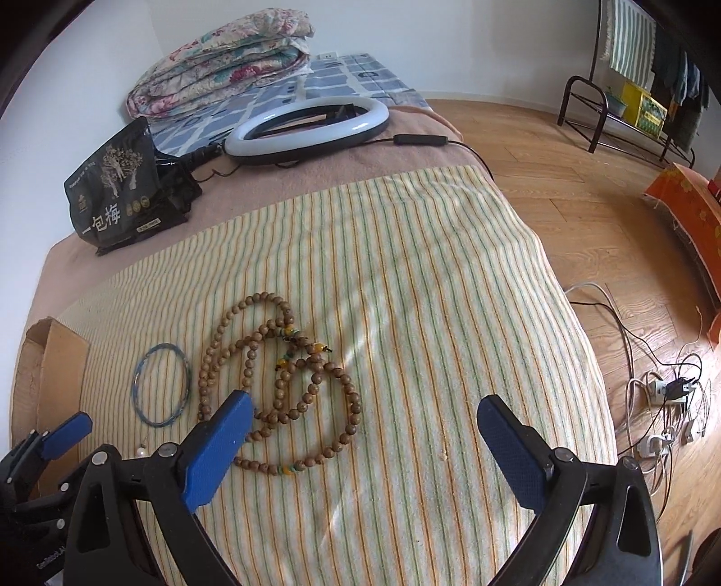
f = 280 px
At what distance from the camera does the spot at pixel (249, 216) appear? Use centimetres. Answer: 25.7cm
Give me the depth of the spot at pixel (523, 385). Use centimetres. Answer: 15.3cm
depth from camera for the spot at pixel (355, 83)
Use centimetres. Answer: 55.7cm
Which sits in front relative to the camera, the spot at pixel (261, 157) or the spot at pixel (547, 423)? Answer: The spot at pixel (547, 423)
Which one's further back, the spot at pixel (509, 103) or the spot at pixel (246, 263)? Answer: The spot at pixel (509, 103)
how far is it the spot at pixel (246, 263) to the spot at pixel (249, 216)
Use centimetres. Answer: 7.0cm
